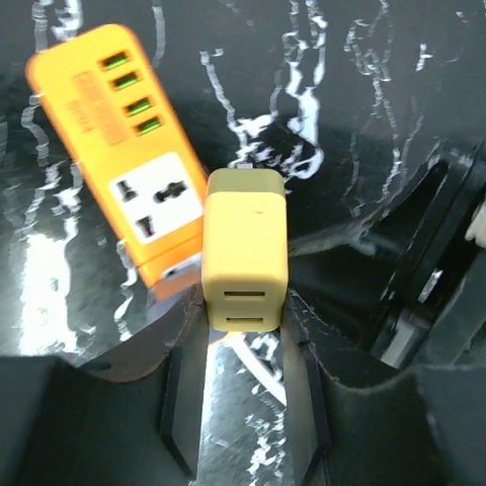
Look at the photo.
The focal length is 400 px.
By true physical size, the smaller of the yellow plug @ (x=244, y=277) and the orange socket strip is the yellow plug.
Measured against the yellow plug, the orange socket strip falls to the left in the image.
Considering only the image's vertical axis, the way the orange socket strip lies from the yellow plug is up.
